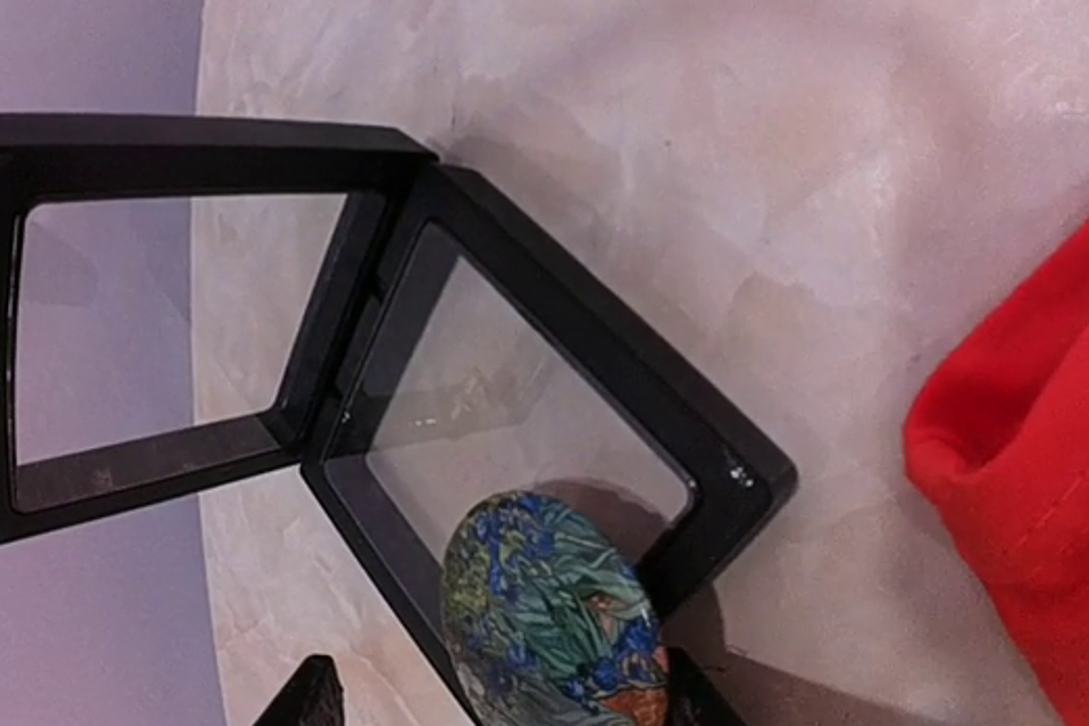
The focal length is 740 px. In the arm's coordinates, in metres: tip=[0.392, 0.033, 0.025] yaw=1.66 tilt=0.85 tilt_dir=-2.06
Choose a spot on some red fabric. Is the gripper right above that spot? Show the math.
Red fabric: at (1029, 432)
Spot straight below the gripper: (494, 685)
Error right in the picture ~ 0.063 m
Error up in the picture ~ 0.042 m
Picture right, in the arm's axes = (cos(yaw), sin(yaw)) = (cos(1.66), sin(1.66)) = (-0.089, 0.996)
Picture up, in the arm's axes = (-sin(yaw), cos(yaw)) = (-0.996, -0.089)
Move = error right * picture right + error up * picture up = 0.063 * (-0.089, 0.996) + 0.042 * (-0.996, -0.089) = (-0.047, 0.059) m
Goal = tip + move = (0.392, 0.033) + (-0.047, 0.059) = (0.345, 0.092) m
Length of the move = sqrt((-0.047)**2 + 0.059**2) = 0.075 m
Lined up (within 0.02 m)? 0.075 >= 0.02, so no
